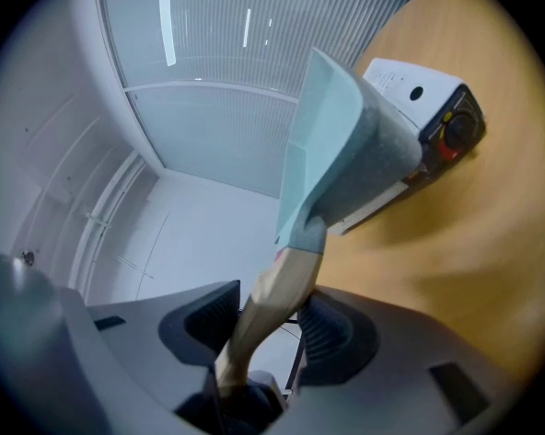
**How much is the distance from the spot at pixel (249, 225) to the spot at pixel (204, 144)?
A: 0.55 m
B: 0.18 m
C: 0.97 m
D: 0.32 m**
C: 0.97 m

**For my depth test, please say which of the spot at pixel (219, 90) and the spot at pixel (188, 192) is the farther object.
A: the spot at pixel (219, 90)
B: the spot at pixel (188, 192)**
B: the spot at pixel (188, 192)

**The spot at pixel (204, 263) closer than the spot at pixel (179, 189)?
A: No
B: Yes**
B: Yes

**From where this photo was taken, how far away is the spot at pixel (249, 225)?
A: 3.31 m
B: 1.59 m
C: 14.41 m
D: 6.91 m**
B: 1.59 m

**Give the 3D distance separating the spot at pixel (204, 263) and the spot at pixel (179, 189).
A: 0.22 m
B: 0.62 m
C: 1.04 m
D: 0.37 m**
C: 1.04 m

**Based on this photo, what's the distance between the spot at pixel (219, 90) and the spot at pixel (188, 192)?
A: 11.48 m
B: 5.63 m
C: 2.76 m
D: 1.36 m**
D: 1.36 m

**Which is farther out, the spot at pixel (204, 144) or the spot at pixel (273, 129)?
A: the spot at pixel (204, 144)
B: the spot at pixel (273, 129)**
A: the spot at pixel (204, 144)

